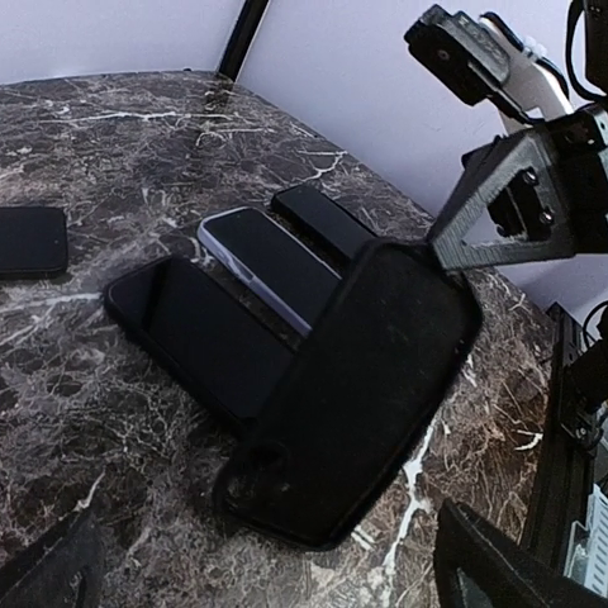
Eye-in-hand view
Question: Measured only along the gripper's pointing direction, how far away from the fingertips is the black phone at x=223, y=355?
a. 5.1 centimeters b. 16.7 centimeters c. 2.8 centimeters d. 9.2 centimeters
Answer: b

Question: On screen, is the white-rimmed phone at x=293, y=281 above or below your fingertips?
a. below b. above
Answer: b

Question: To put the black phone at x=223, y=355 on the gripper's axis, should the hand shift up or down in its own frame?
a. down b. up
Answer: a

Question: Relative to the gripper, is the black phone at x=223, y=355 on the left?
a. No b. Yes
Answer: b

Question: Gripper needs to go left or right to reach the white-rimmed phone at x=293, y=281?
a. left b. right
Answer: b

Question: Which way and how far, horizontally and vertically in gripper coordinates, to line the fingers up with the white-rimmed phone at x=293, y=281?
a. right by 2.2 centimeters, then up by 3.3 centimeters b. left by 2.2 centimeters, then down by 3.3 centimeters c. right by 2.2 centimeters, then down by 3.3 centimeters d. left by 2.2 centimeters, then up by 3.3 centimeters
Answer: c

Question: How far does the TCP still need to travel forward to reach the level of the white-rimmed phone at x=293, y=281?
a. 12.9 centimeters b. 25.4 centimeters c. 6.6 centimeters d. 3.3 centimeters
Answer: b

